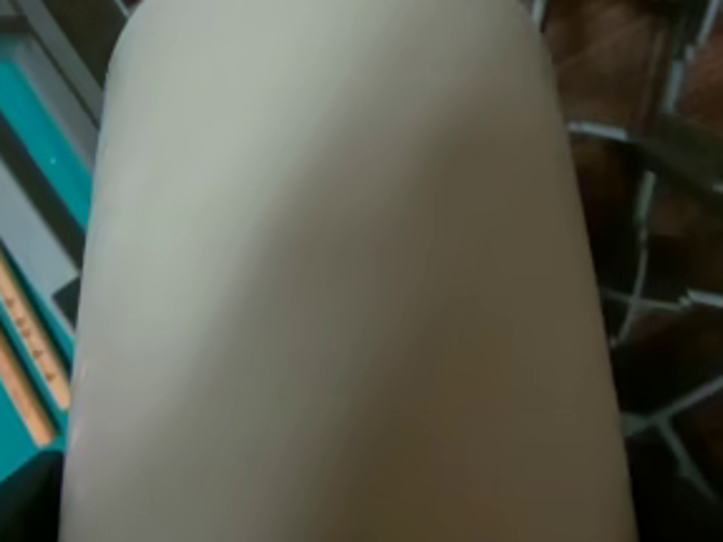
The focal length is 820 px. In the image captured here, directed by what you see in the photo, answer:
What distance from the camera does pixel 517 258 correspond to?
8.5cm

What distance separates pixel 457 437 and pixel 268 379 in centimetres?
1.8

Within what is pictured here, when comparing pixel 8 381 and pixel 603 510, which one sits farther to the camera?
pixel 8 381

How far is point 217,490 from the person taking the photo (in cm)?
7.2

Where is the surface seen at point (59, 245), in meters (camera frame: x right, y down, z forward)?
(-0.054, -0.005, 0.145)

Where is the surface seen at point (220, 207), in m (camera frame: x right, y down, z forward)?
(-0.014, -0.006, 0.082)

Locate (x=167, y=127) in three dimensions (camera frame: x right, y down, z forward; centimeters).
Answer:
(-2.2, -1.6, 9.1)

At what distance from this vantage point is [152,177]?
89 millimetres

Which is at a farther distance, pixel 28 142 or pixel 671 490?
pixel 28 142

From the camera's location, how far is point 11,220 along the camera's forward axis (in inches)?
5.69

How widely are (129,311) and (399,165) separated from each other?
0.102 feet

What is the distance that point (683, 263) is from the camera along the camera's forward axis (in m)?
0.226

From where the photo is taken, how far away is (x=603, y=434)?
8.6cm

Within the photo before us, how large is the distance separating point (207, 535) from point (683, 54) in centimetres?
18.8

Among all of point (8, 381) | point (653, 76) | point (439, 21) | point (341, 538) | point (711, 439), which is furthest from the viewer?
point (8, 381)

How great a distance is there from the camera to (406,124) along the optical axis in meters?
0.085

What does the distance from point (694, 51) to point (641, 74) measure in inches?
0.55

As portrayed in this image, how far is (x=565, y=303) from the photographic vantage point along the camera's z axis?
8.8 centimetres

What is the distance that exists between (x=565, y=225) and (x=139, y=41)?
0.188 feet

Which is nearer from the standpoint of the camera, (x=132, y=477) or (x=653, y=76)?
(x=132, y=477)

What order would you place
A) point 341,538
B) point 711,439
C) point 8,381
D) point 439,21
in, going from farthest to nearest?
point 8,381 > point 711,439 > point 439,21 > point 341,538

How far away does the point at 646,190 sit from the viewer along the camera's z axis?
22.2 cm

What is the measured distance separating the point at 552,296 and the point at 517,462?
0.061 ft
